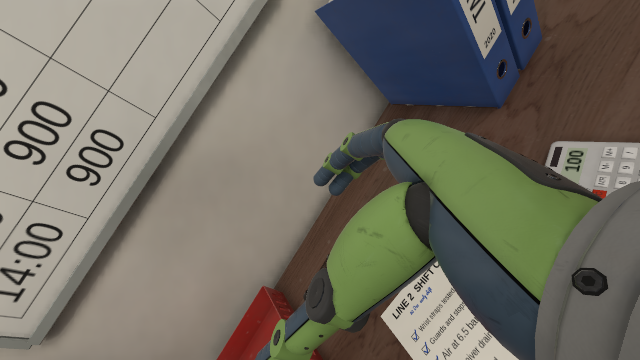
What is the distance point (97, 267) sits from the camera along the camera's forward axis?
19.27 inches

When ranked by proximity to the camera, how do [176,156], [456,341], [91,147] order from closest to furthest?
[456,341], [91,147], [176,156]

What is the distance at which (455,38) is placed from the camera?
40.2 centimetres

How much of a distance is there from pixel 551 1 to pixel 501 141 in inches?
13.29

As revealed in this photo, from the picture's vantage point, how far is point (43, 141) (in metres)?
0.396

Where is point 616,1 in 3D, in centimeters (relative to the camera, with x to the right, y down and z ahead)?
(50.7, -30.6, 43.2)

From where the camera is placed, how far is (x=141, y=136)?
45.8 centimetres

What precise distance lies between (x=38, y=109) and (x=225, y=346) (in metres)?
0.609

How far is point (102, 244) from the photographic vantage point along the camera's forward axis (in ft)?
1.536

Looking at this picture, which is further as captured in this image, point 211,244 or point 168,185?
point 211,244

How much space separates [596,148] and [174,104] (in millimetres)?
669

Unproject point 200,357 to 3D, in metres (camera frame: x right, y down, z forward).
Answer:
(-0.312, 0.464, 0.660)

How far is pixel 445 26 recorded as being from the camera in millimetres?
392

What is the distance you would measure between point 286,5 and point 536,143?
21.27 inches

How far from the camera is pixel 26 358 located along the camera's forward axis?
1.547 feet

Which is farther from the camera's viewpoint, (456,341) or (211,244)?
(211,244)

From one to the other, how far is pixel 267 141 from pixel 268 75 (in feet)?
0.475

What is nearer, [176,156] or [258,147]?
[176,156]

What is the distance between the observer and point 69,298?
0.465m

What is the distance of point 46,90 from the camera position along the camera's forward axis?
1.258ft

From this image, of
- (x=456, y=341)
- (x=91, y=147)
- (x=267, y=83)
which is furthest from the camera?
(x=267, y=83)

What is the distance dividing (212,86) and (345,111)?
33.4cm

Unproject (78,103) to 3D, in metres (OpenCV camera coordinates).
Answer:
(-0.387, -0.123, 0.405)
